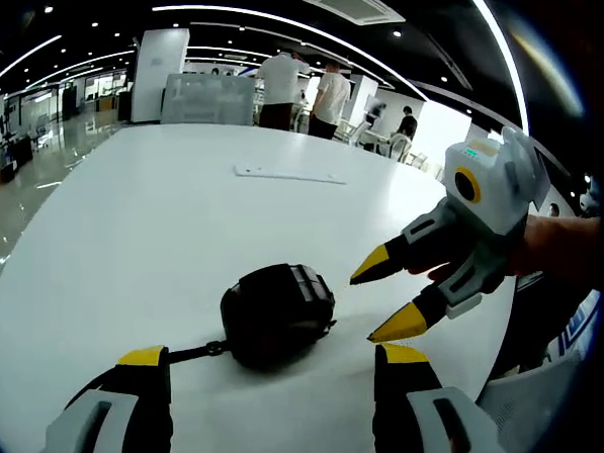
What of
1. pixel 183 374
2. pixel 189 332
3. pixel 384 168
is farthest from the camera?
pixel 384 168

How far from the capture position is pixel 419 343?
0.21 m

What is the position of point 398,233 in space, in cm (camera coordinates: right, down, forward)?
(21.0, 1.1, 43.8)

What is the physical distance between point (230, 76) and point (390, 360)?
121.5cm

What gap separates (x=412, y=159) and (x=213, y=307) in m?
5.33

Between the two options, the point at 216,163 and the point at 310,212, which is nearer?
the point at 310,212

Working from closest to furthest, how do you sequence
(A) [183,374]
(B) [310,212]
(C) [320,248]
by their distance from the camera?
1. (A) [183,374]
2. (C) [320,248]
3. (B) [310,212]

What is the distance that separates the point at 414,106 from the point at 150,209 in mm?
6709

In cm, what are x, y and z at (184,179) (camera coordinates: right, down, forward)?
(-22.3, -9.5, 36.4)

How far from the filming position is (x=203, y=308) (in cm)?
17.9

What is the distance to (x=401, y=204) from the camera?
611mm

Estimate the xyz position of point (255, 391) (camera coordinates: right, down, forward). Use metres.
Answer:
(-0.034, 0.131, 0.131)

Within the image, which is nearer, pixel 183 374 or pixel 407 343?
pixel 183 374

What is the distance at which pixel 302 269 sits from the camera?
0.480ft

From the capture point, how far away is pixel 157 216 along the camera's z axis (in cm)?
26.0

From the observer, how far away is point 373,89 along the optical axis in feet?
16.46

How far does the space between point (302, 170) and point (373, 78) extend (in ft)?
21.28

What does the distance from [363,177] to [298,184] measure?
0.32 meters

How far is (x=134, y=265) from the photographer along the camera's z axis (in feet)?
0.61

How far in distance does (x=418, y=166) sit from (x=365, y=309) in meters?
5.39

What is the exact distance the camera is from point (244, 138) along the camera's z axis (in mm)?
717

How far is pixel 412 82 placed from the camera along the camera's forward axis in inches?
172.99

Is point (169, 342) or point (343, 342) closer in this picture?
point (169, 342)
